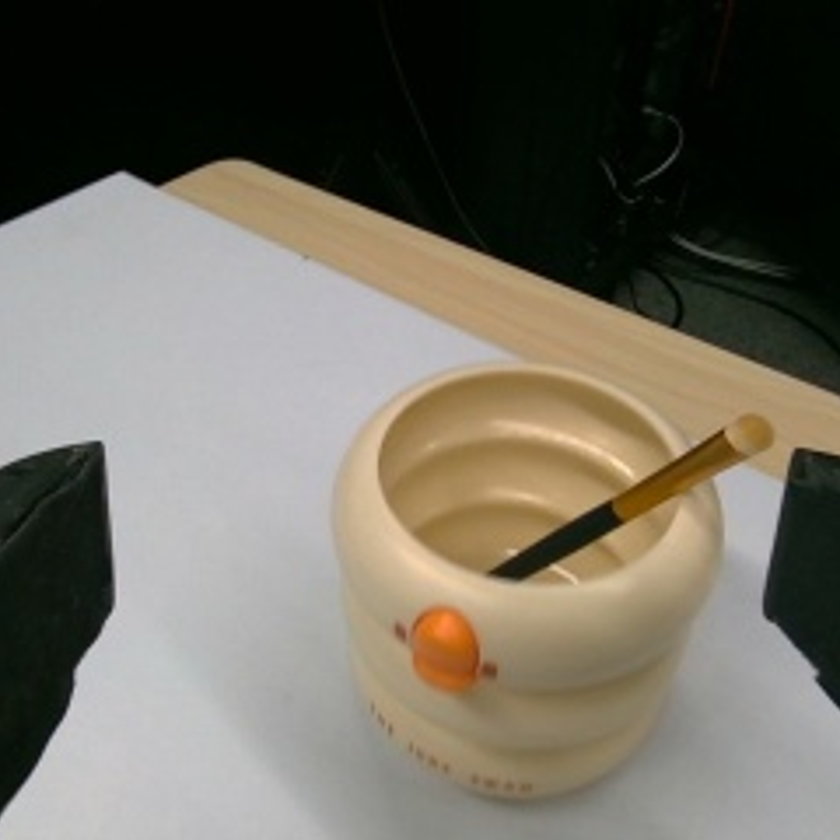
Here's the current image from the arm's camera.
* **lens-to-small orange knob distance:** 17 cm
